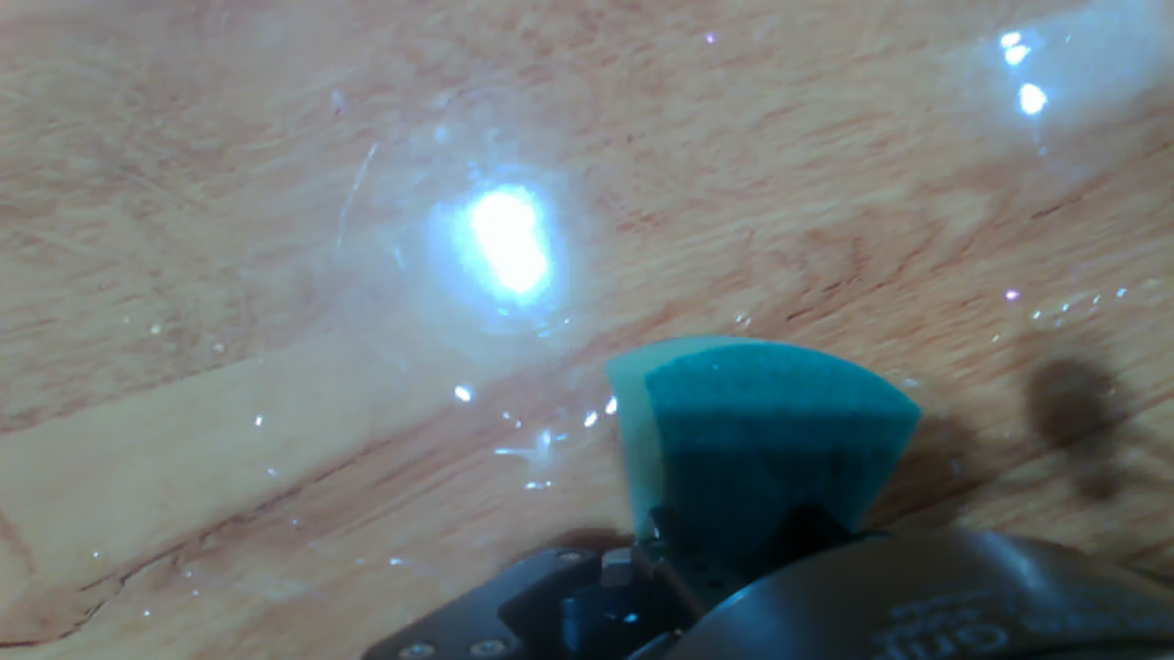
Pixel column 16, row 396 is 0.0 centimetres above the work surface.
